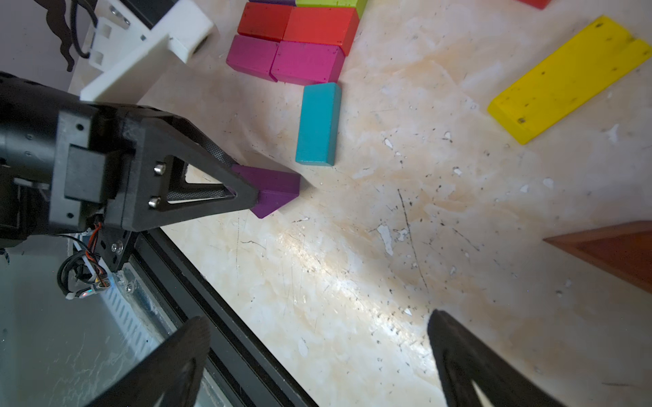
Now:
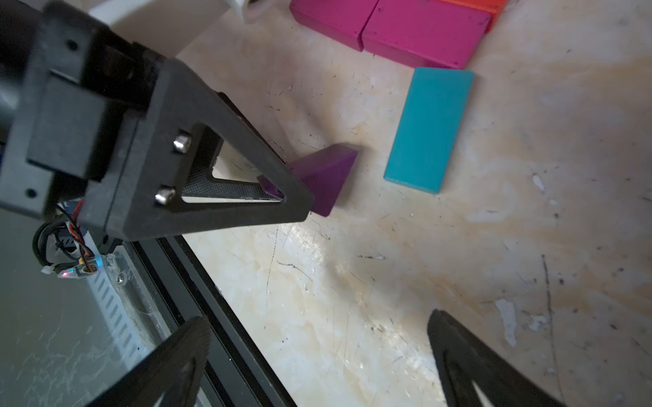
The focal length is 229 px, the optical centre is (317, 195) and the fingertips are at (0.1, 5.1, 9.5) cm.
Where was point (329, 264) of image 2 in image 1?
[275, 233]
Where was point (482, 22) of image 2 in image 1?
[334, 51]
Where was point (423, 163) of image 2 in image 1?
[316, 146]
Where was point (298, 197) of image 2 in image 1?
[245, 191]
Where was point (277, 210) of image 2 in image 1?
[232, 202]
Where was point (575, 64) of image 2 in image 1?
[395, 66]
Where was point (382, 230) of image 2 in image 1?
[305, 199]
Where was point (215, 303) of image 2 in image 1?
[201, 286]
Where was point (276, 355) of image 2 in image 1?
[248, 313]
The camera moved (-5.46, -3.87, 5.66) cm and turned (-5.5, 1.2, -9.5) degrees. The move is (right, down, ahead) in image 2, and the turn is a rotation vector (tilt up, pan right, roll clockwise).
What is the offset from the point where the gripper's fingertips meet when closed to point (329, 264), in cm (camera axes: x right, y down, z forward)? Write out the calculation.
Match in image 1: (275, 233)
Lens distortion: small
With the camera's turn undone = (275, 233) rotated by (5.5, -1.2, 9.5) degrees = (267, 203)
Shift in x = 267 - 329 = -62 px
Pixels from centre = 267 - 317 = -50 px
Depth = (focal length * move right - pixels from centre * move ahead) / shift = (229 * (-5.46) - (-50) * 5.66) / (-62) = (-1250.34 - (-283)) / (-62) = -967.34 / (-62) = 15.6 cm
Right of the camera: about 0.8 cm
Down from the camera: about 4.4 cm
Offset = (right, down, depth) - fingertips = (0.8, 4.4, 15.6) - (0.1, 5.1, 9.5) = (0.7, -0.7, 6.1) cm
Is that point where the fingertips would close? no
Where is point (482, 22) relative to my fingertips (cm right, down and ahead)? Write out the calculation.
Match in image 1: (334, 51)
Lens distortion: small
With the camera's turn undone = (334, 51) rotated by (5.5, -1.2, 9.5) degrees = (357, 24)
Shift in x = 357 - 482 = -125 px
Pixels from centre = 357 - 317 = 40 px
Depth = (focal length * move right - pixels from centre * move ahead) / shift = (229 * (-5.46) - 40 * 5.66) / (-125) = (-1250.34 - 226.4) / (-125) = -1476.74 / (-125) = 11.8 cm
Right of the camera: about 8.5 cm
Down from the camera: about -8.4 cm
Offset = (right, down, depth) - fingertips = (8.5, -8.4, 11.8) - (0.1, 5.1, 9.5) = (8.4, -13.5, 2.3) cm
Is that point where the fingertips would close? no
